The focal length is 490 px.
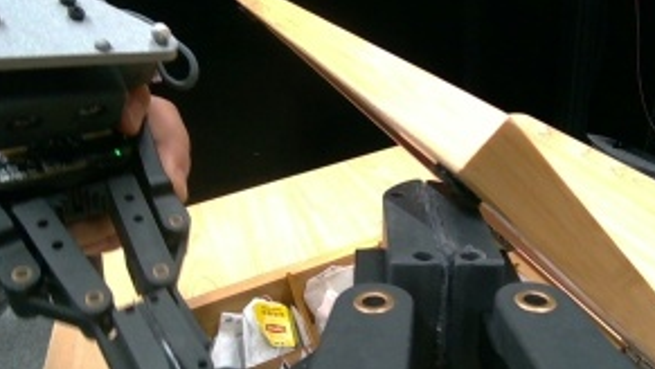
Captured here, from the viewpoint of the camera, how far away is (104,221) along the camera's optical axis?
0.203 meters

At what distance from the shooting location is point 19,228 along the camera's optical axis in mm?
171

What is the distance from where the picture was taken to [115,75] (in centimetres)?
16.9

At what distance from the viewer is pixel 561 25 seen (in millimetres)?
1465

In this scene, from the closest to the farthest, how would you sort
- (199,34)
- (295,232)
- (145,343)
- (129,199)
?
(145,343), (129,199), (295,232), (199,34)

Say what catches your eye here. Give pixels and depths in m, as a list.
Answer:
- yellow-labelled sachet (271, 325): 0.318 m

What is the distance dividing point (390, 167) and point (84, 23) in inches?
18.54

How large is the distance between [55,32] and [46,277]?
76mm

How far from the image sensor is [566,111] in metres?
1.571

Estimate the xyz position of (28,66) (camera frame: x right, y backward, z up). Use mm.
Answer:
(-82, -145, 33)

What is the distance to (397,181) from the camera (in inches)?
22.45

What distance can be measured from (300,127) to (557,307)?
1296 millimetres

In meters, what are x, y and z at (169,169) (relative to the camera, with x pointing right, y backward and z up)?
(-0.061, -0.201, 0.006)

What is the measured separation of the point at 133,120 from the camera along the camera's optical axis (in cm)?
19.5

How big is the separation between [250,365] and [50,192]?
0.519 ft

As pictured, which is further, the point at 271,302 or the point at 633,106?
the point at 633,106

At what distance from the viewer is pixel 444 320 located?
77mm

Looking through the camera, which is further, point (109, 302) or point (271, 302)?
point (271, 302)
